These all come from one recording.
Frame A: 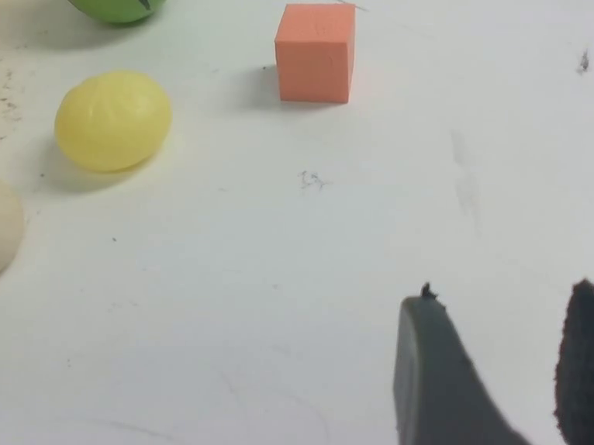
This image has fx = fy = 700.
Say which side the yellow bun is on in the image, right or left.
left
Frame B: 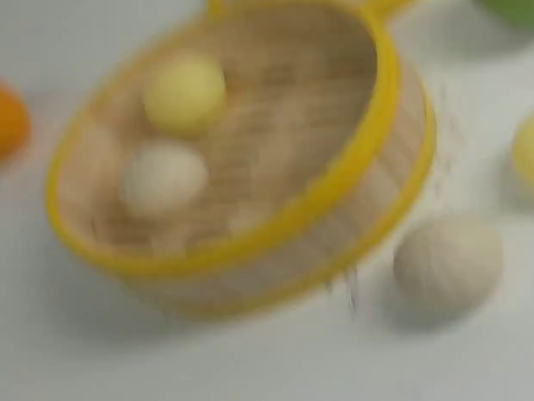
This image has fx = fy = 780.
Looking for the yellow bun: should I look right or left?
left
